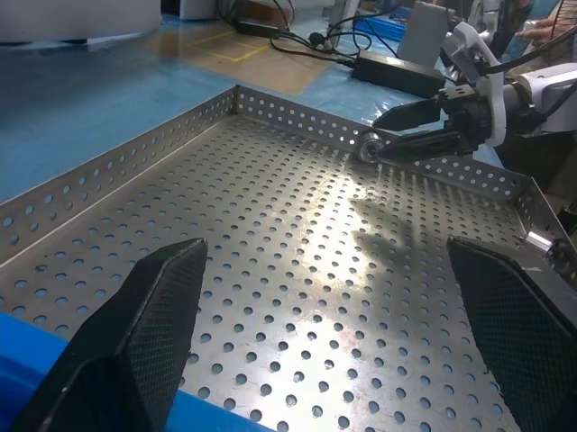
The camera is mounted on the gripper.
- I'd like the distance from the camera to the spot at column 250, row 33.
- around 91.6 cm
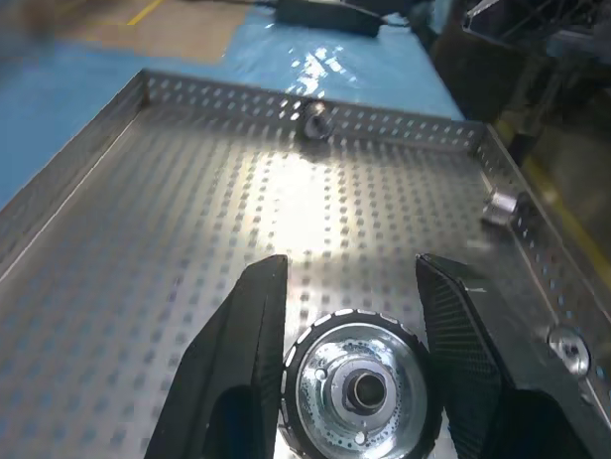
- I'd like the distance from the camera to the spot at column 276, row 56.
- around 60.9 cm
